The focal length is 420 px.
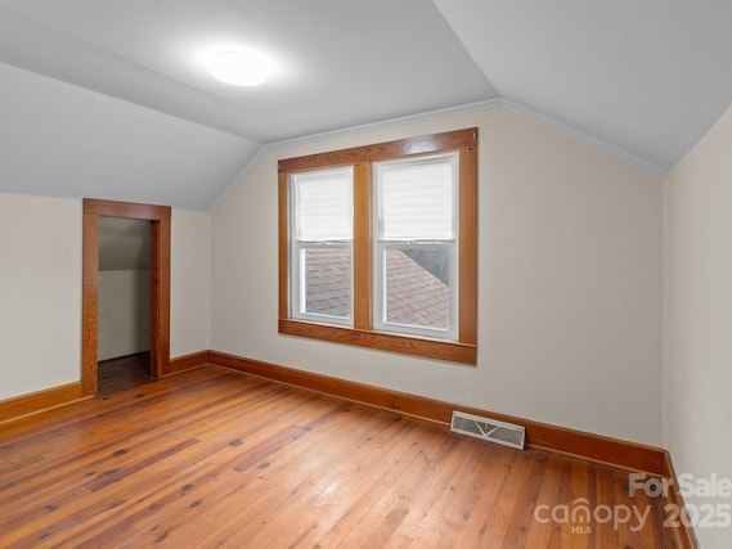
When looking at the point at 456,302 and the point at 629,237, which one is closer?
the point at 629,237

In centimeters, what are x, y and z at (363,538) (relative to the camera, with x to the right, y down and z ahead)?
(-1, 119, 192)

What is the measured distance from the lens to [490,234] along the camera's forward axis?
9.56ft

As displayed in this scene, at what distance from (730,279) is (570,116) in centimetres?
129

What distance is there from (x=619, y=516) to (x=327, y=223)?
2.79 metres

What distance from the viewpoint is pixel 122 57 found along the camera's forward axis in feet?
7.13

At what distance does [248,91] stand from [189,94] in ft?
1.31

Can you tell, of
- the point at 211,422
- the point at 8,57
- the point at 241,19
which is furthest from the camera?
the point at 211,422

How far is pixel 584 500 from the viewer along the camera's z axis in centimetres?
222

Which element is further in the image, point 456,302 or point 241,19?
point 456,302

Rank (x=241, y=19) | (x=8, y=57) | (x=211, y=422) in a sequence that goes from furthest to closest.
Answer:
(x=211, y=422) → (x=8, y=57) → (x=241, y=19)

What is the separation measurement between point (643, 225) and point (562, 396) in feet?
3.68

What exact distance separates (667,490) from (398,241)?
221cm

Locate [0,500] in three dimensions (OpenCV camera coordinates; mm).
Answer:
(-1861, 1153, 2083)

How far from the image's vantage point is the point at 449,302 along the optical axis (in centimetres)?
317

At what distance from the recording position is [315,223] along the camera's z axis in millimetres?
3807

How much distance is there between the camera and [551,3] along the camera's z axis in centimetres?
131

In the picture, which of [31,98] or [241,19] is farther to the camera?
[31,98]

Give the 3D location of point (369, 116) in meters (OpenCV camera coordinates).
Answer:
(0.03, -1.19, 3.19)

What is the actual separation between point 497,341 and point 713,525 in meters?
1.44

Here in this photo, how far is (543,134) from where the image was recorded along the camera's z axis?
2.72 metres

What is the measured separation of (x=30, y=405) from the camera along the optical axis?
10.2 feet

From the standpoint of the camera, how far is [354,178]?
11.5 ft
